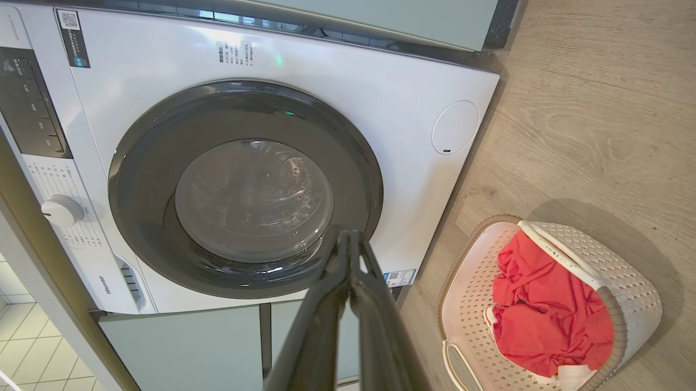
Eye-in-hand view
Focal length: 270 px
[INFO] the surface at (438, 155) depth from viewpoint: 0.586 m
[INFO] the surface at (626, 332) depth from viewpoint: 0.242 m
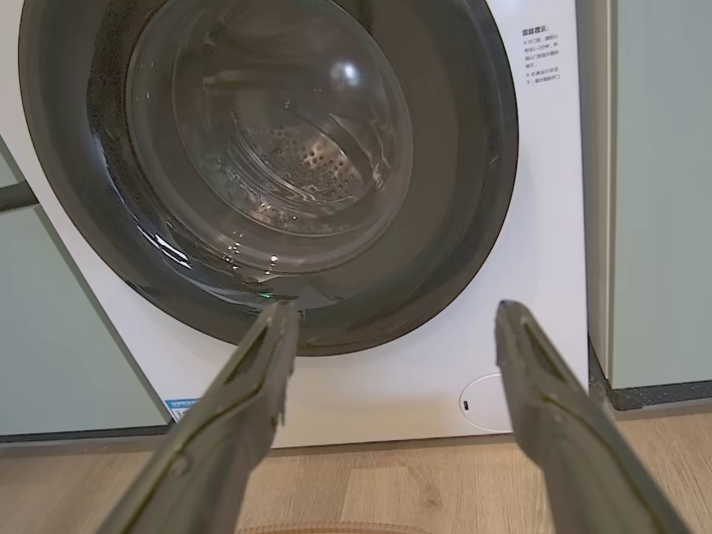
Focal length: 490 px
[INFO] the surface at (554, 296) depth from viewpoint: 0.554 m
[INFO] the surface at (420, 115) depth from viewpoint: 0.452 m
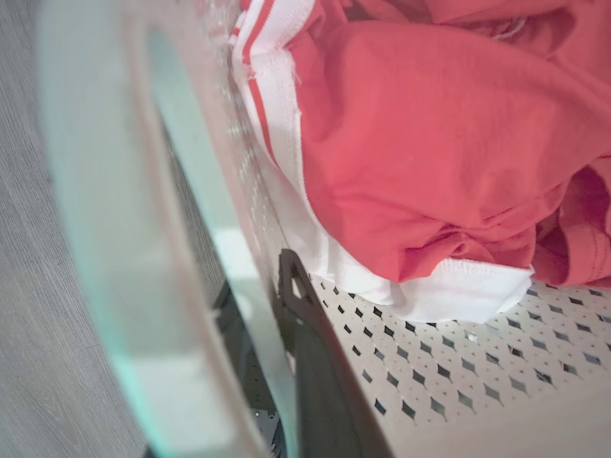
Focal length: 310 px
[INFO] the surface at (607, 124) depth from viewpoint: 0.119 m
[INFO] the surface at (272, 122) depth from viewpoint: 0.108 m
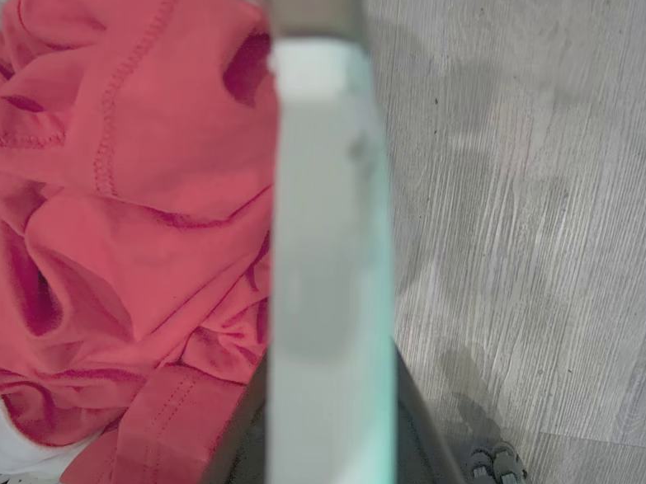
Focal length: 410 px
[INFO] the surface at (57, 176) depth from viewpoint: 0.143 m
[INFO] the surface at (28, 202) depth from viewpoint: 0.158 m
